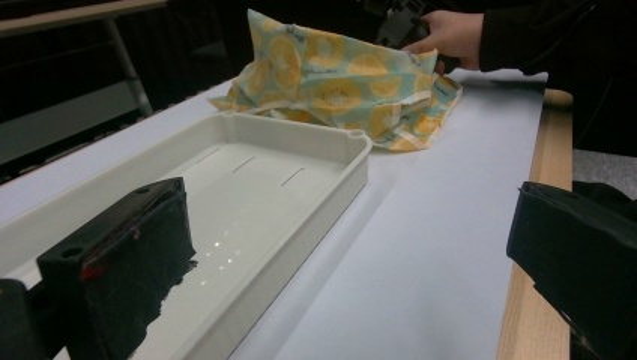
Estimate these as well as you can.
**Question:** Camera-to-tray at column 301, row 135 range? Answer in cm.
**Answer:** approximately 33.1 cm

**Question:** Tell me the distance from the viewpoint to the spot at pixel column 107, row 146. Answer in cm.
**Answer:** approximately 42.9 cm

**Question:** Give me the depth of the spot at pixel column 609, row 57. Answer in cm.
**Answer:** approximately 36.6 cm

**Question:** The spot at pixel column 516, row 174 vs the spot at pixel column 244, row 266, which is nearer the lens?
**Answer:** the spot at pixel column 244, row 266

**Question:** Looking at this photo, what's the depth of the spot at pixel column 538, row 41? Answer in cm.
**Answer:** approximately 38.3 cm

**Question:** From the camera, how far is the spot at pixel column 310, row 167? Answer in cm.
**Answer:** approximately 32.9 cm

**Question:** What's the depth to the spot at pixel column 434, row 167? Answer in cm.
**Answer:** approximately 31.1 cm

